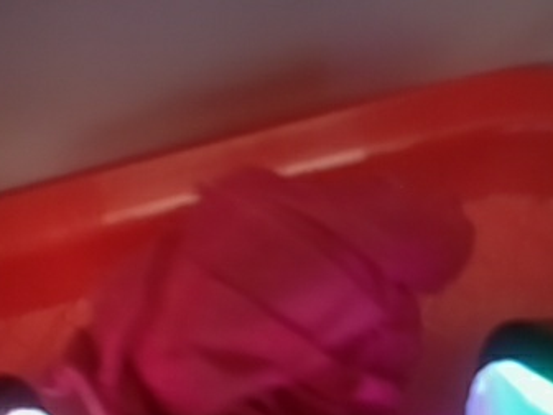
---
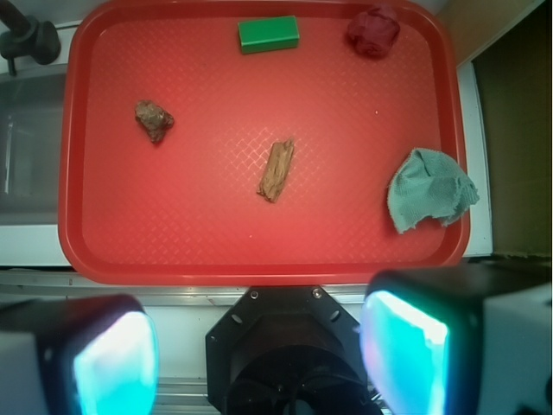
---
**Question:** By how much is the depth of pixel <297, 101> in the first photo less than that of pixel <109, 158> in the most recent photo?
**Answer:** 205 millimeters

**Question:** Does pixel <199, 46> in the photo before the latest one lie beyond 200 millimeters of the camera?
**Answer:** no

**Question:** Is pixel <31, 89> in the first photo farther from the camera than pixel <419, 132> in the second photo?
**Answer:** no

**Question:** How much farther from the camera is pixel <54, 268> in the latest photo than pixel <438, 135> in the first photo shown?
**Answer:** 199 millimeters

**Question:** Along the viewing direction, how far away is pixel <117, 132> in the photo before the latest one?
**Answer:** 81 millimeters

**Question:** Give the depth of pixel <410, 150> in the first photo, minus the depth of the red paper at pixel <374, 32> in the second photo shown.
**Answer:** -181 millimeters

